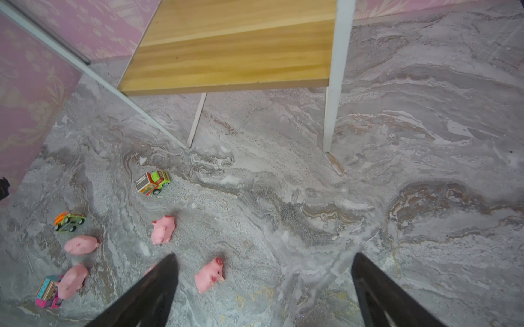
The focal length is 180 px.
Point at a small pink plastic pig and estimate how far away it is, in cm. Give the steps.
Pixel: (210, 274)
Endpoints: (195, 283), (222, 267)
Size in the image = sqrt((222 - 195)^2 + (283 - 267)^2) = 31 px
Physical size: about 4.5 cm
Depth = focal length * physical size / size in the image = 180 * 4.5 / 31 = 26.1 cm
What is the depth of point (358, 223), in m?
0.272
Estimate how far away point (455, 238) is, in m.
0.239
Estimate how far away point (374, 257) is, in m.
0.253
